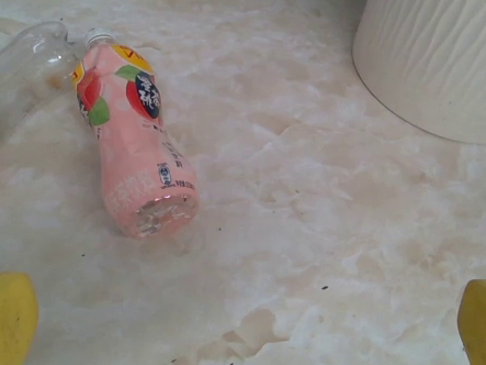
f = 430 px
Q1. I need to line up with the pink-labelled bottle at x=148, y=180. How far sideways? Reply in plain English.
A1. 6.6 cm to the left, approximately.

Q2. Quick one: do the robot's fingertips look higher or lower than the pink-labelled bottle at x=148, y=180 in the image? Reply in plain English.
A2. The robot's fingertips are lower in the image.

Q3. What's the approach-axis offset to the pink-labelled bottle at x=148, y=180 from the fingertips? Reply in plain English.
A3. Close to 17.4 cm.

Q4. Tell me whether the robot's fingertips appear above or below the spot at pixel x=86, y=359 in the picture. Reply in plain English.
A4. The robot's fingertips appear above the spot at pixel x=86, y=359 in the picture.

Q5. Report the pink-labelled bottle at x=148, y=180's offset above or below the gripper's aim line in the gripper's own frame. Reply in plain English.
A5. Move the gripper 7.7 cm down.

